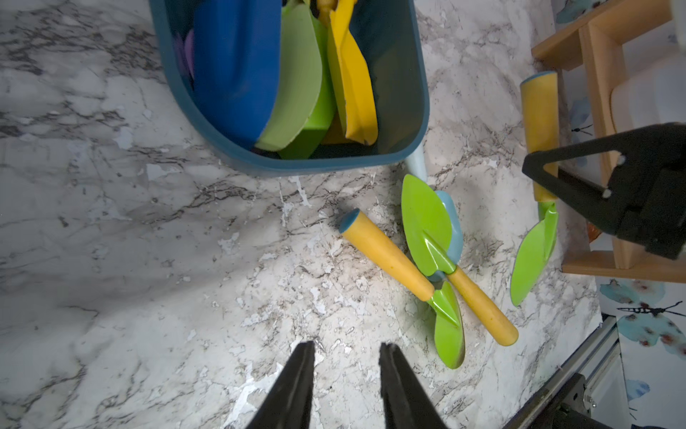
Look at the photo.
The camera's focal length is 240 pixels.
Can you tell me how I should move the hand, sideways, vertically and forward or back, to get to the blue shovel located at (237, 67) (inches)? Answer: From the current fingertip position, the blue shovel located at (237, 67) is reached by moving 2.5 in to the left, 3.9 in up and 4.0 in forward.
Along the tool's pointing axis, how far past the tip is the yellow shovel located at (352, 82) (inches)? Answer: The remaining forward travel before the fingers are even with the yellow shovel located at (352, 82) is 6.4 in.
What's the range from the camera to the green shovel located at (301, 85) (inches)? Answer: The green shovel located at (301, 85) appears at a camera distance of 5.8 in.
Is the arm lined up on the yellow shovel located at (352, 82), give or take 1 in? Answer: no
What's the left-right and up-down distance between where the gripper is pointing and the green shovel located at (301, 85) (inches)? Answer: Lining the jaws up with the green shovel located at (301, 85) requires a translation of 1.1 in to the left and 3.5 in up.
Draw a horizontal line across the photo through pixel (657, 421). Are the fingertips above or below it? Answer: The fingertips appear above pixel (657, 421) in the photo.
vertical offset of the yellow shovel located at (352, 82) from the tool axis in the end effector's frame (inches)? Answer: The up/down move of the end effector in its own frame that lines it up with the yellow shovel located at (352, 82) is 3.6 in up.
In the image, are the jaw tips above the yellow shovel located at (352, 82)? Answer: No.
